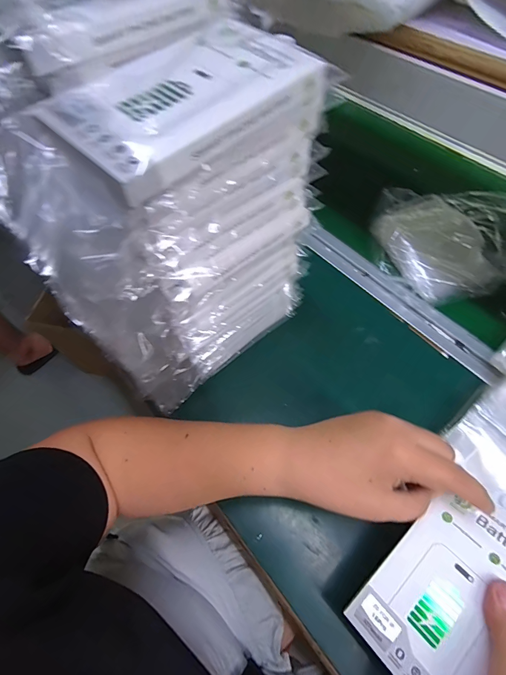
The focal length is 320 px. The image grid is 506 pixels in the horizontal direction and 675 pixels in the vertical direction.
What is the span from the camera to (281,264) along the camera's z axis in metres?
0.298

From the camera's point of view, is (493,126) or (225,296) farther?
(493,126)

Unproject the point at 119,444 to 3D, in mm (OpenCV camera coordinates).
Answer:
(-109, 87, 262)

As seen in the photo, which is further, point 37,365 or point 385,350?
point 37,365

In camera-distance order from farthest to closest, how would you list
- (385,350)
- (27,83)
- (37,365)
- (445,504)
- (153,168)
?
(37,365) > (385,350) > (445,504) > (27,83) > (153,168)

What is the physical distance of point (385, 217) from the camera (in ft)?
1.343

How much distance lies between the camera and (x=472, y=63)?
24.2 centimetres

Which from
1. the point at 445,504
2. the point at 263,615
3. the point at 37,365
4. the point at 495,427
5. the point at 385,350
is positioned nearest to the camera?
the point at 445,504

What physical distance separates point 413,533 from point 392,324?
0.296m

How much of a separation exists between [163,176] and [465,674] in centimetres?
32.9

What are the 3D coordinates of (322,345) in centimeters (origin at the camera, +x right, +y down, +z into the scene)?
(10.8, 1.3, 50.3)

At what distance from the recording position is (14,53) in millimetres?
161

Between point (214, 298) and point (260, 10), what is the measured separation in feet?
0.879

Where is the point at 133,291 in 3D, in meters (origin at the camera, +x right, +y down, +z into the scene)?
(-0.071, -0.027, 0.192)

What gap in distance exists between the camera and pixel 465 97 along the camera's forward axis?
0.517 meters

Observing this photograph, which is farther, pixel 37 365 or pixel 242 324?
pixel 37 365

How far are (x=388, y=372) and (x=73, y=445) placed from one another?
1.317 ft

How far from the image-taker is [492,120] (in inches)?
20.40

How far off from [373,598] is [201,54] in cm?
35.8

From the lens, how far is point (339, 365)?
0.496m

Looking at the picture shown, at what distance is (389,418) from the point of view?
22.2 cm

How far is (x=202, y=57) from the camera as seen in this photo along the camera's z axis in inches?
6.94

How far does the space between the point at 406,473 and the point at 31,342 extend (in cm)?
129.0
